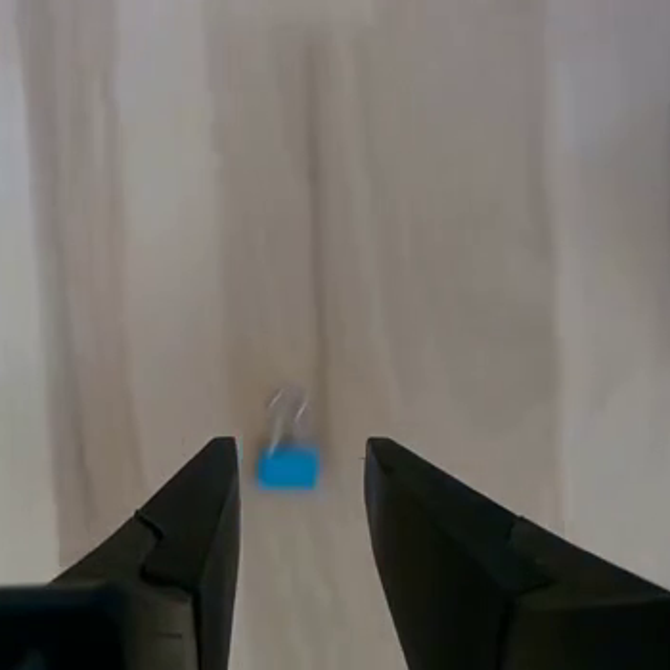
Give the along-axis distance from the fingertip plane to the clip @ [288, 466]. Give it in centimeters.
Around 4.3 centimeters forward.
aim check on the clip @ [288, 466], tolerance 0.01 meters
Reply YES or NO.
NO
